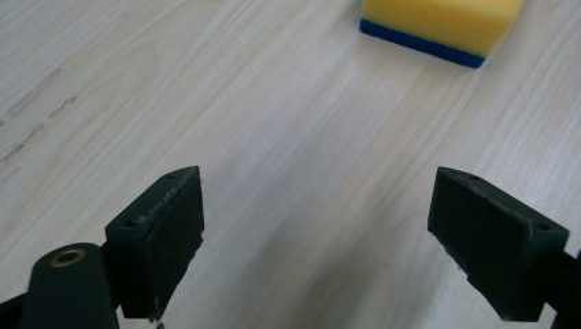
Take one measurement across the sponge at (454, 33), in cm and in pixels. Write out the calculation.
Physical size ≈ 6.6 cm
Opposite edges: (366, 33), (506, 33)
Apparent size = 506 - 366 = 140 px
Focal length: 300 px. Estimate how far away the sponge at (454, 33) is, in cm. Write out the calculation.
Distance from the camera = focal length * physical size / apparent size = 300 * 6.6 / 140 = 14.1 cm
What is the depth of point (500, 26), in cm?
12.9
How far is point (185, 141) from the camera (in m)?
0.160
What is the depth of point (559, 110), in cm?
14.5
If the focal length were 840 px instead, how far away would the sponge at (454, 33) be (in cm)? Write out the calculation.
Distance from the camera = focal length * physical size / apparent size = 840 * 6.6 / 140 = 39.6 cm
